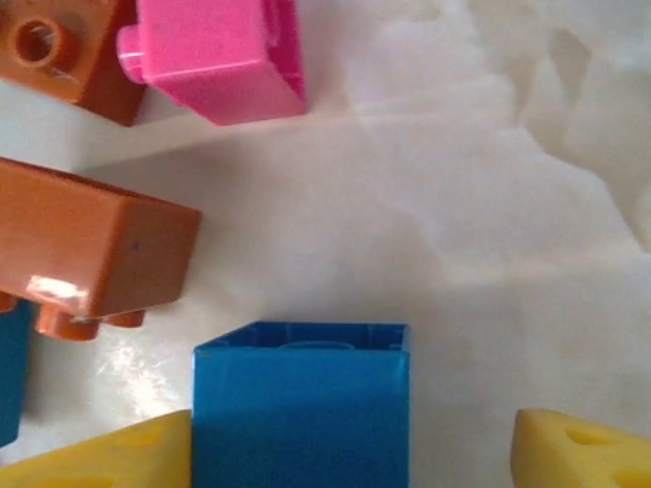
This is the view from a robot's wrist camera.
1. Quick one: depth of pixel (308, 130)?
Pixel (308, 130) sits about 4.5 inches away.
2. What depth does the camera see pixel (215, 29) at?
I'd estimate 3.3 inches.
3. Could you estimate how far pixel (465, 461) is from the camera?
Its depth is about 4.3 inches.
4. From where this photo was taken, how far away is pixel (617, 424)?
Maybe 4.1 inches.
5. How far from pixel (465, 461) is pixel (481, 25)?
roughly 3.4 inches
